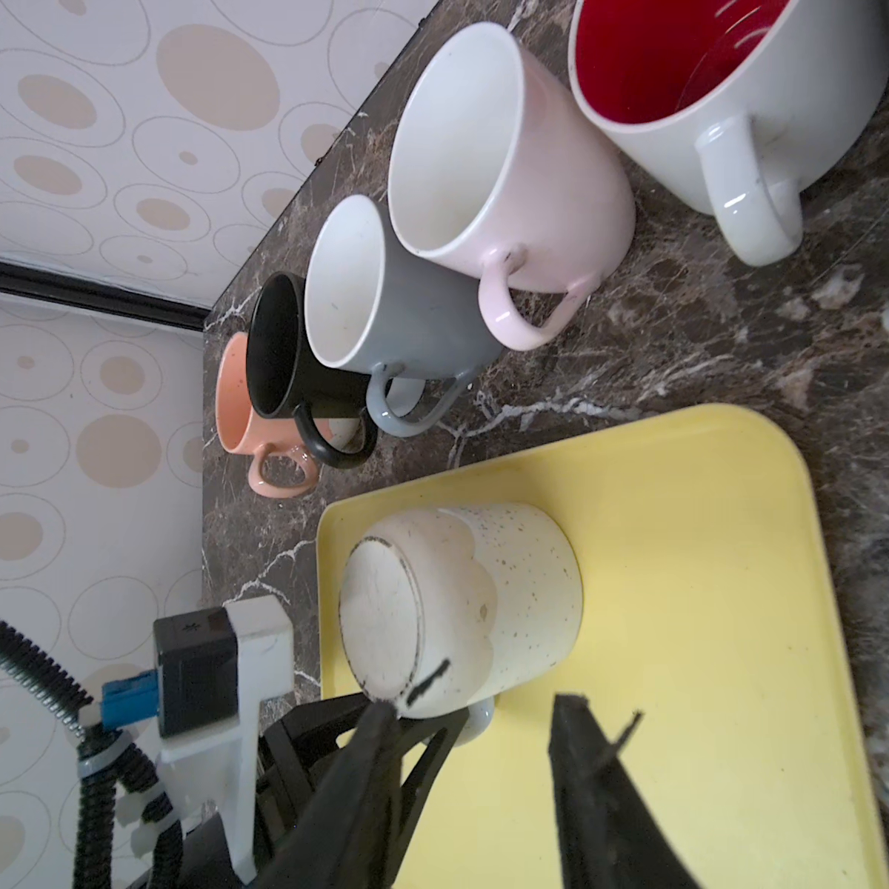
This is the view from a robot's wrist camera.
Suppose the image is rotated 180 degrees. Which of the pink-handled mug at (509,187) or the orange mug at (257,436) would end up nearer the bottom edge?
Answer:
the pink-handled mug
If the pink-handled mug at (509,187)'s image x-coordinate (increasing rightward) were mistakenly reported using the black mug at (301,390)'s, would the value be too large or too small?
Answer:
too small
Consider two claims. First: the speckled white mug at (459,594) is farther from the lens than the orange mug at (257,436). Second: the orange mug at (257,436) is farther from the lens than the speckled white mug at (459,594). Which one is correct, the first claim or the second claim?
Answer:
the second claim
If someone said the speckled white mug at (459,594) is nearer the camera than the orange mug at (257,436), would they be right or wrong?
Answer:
right
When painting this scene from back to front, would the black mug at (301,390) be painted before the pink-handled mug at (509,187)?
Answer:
yes
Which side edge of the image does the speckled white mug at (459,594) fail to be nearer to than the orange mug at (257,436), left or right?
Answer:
left
